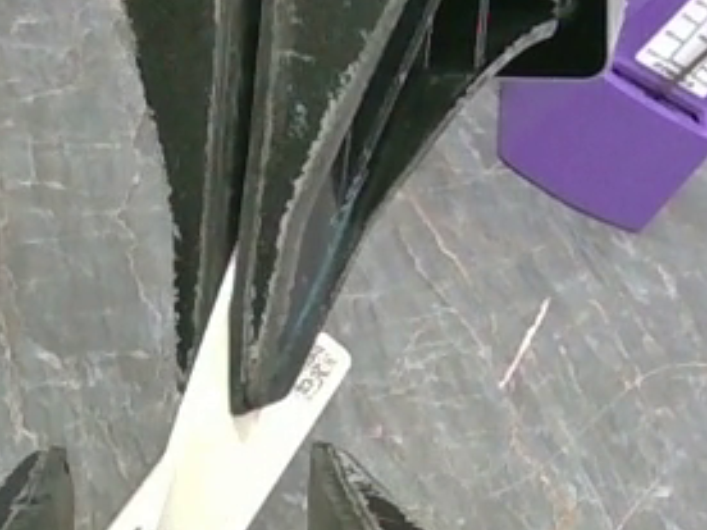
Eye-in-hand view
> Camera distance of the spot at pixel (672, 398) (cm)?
Looks like 55.1 cm.
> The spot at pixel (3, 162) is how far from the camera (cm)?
Roughly 41.4 cm from the viewpoint.
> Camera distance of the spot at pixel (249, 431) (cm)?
I'd estimate 16.9 cm.
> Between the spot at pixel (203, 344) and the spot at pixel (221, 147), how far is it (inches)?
Estimated: 1.2 in.
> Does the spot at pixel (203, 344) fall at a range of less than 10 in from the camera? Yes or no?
yes
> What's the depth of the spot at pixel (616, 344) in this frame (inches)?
The spot at pixel (616, 344) sits about 21.7 in away.
